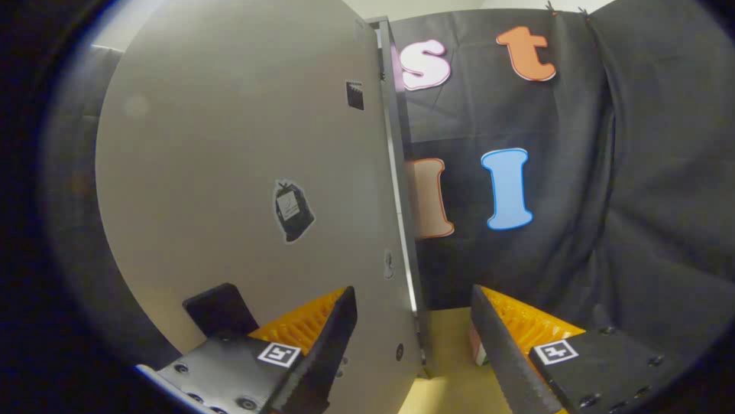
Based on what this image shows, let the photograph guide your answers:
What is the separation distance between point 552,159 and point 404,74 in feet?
2.348

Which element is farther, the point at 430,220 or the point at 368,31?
the point at 430,220

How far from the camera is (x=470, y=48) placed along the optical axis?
2.477 ft

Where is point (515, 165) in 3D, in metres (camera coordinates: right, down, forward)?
(0.529, -0.170, 0.781)

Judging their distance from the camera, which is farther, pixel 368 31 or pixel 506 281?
pixel 506 281

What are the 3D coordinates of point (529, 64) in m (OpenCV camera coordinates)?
(0.587, -0.632, 0.660)

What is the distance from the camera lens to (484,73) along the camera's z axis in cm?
75.8

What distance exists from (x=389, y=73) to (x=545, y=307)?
114.0cm

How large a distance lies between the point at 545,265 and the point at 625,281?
36.0cm

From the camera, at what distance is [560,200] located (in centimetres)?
71.7

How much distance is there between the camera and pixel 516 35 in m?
0.646

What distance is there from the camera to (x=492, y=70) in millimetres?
738

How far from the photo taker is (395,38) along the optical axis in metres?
0.890

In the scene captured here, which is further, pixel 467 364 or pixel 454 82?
pixel 454 82

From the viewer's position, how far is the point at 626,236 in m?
0.516

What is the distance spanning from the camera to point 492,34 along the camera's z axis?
0.693 meters

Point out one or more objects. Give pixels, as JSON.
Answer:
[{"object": "grey cabinet door", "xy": [246, 198]}]

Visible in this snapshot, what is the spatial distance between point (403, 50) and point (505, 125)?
58.4 centimetres
